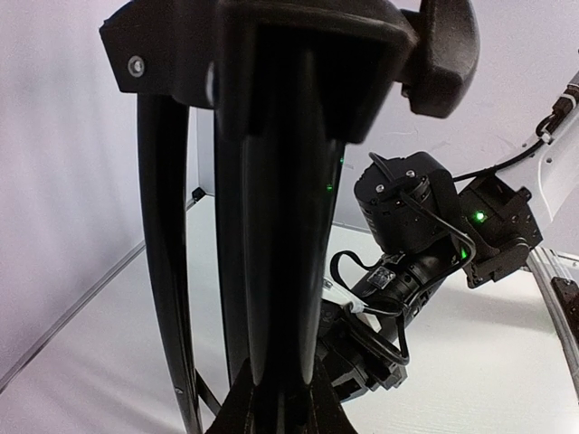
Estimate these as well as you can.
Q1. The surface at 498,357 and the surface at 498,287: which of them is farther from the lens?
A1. The surface at 498,287

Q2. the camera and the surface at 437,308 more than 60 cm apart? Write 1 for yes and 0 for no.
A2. 0

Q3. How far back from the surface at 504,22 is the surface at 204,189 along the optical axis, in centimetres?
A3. 34.1 cm

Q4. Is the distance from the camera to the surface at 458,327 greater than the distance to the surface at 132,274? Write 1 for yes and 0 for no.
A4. 0

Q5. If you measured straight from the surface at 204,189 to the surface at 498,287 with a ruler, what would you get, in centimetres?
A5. 63.0 cm

